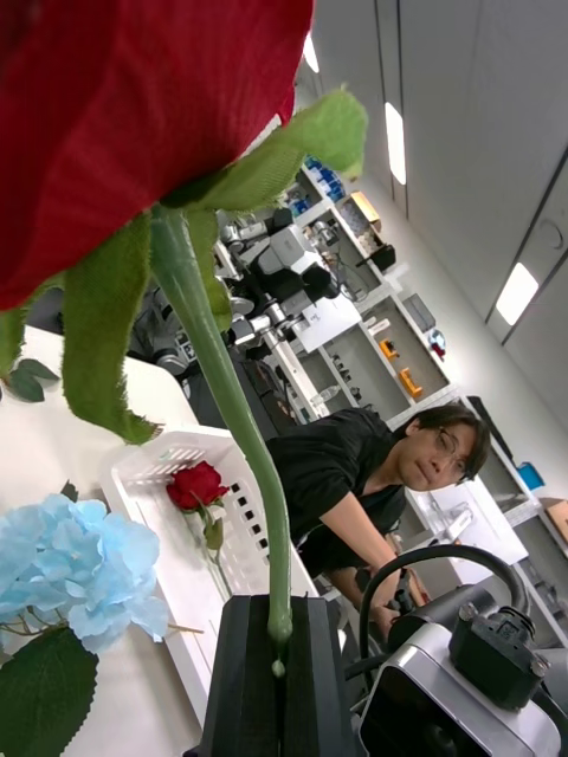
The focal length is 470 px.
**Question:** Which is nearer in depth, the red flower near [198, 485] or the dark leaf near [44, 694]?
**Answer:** dark leaf

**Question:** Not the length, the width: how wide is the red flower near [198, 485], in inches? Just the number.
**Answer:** 3.1

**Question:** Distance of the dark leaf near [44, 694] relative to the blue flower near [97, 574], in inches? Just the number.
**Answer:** 3.7

